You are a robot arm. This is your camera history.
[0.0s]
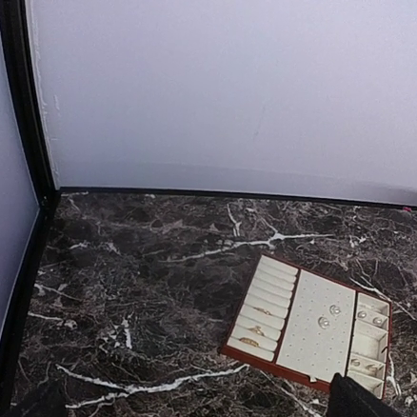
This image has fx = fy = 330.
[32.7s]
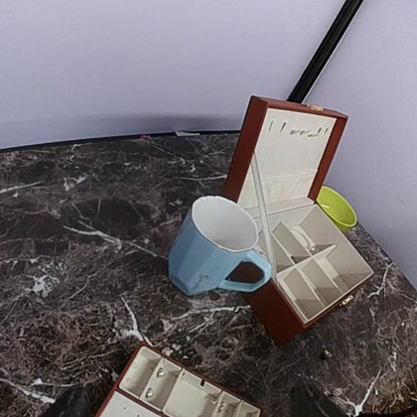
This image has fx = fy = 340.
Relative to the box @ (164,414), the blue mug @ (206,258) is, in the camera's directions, 4 centimeters right, 14 centimeters up and 7 centimeters forward.
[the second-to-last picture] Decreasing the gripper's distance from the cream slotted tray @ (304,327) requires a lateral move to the right.
